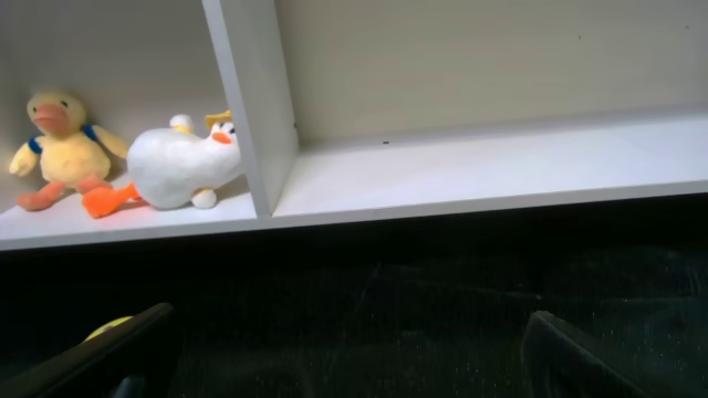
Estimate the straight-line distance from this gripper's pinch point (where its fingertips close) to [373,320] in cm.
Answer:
22.8

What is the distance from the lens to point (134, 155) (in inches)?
12.83

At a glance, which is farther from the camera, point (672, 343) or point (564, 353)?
point (672, 343)

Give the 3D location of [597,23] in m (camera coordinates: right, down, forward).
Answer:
(0.276, -0.200, 0.402)

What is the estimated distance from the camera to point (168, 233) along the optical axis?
32.6 centimetres

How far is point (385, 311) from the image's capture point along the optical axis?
1.059 ft

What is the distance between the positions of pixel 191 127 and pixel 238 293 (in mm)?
171

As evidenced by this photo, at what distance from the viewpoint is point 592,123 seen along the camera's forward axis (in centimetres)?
42.4

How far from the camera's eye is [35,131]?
41.3 cm

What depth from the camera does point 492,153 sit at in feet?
1.251

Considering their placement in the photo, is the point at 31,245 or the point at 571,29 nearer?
the point at 31,245

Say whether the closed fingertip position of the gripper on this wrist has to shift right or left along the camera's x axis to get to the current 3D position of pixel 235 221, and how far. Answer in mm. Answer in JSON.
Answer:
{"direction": "left", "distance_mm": 102}

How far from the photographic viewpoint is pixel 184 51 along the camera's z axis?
0.407 m

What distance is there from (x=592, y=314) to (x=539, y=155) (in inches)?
6.18

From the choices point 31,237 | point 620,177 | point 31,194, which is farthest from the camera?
point 31,194

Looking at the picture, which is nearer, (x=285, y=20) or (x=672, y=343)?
(x=672, y=343)

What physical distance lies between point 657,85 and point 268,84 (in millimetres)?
454

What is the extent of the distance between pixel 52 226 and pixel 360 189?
30.2cm

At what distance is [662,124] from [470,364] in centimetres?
35.7

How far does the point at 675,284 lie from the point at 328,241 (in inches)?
13.10

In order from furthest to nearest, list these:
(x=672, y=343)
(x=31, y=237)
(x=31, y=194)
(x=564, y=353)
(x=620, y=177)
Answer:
(x=31, y=194), (x=31, y=237), (x=620, y=177), (x=672, y=343), (x=564, y=353)

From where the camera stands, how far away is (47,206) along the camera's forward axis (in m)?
0.392

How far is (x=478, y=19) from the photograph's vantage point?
401 millimetres

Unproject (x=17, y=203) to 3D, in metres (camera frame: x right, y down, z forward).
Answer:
(-0.380, 0.002, 0.408)

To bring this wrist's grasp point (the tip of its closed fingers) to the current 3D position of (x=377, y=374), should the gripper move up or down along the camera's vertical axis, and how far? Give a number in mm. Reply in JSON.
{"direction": "down", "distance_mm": 97}

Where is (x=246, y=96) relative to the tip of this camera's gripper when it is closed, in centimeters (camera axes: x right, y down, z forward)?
(-8.1, -11.1, 17.6)

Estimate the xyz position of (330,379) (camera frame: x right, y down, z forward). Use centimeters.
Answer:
(-1.6, 13.2, 26.9)
